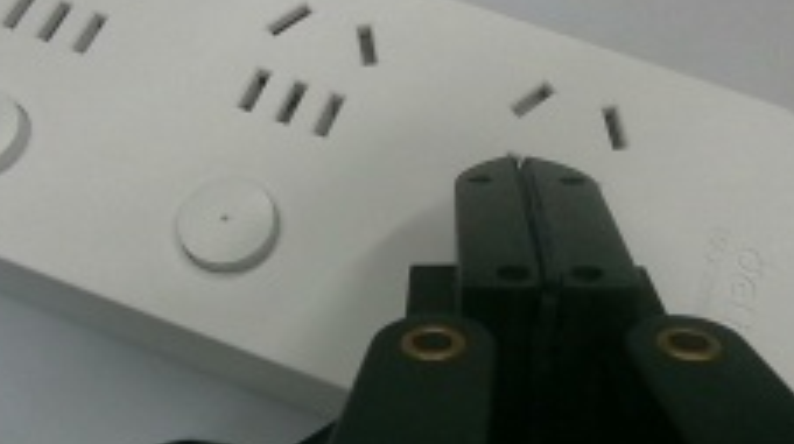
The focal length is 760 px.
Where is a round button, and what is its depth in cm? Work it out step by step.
Location: (225, 218)
Endpoints: (176, 225), (278, 225)
Size in pixels = 278 − 176 = 102 px
Actual size ≈ 1.5 cm
Distance = focal length × actual size ÷ size in pixels = 760 × 1.5 ÷ 102 = 11.2 cm
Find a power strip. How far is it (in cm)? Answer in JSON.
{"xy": [141, 113], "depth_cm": 12.0}
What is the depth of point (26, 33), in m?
0.124
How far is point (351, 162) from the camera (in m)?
0.118
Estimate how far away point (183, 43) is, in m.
0.125
